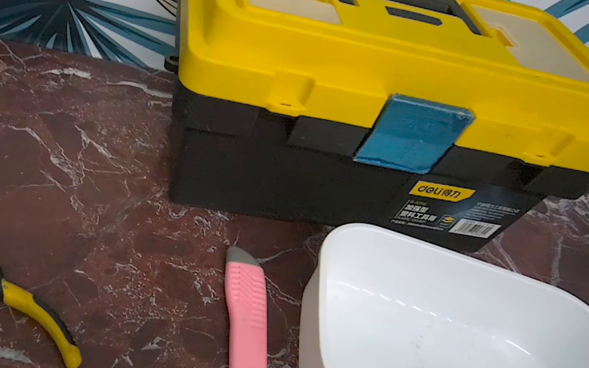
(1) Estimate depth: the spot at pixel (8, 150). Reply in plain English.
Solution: Around 36 cm.
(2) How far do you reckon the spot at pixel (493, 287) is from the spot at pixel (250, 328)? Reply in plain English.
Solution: Just about 21 cm.
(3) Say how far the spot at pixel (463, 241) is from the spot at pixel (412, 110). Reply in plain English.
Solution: Around 20 cm, point to point.
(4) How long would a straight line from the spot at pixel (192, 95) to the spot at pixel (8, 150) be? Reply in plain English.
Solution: Estimated: 21 cm.
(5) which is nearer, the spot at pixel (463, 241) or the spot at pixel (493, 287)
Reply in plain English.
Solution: That's the spot at pixel (493, 287).
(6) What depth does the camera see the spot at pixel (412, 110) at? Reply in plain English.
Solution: Close to 35 cm.
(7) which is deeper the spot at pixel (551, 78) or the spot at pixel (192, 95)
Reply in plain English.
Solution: The spot at pixel (551, 78) is farther.
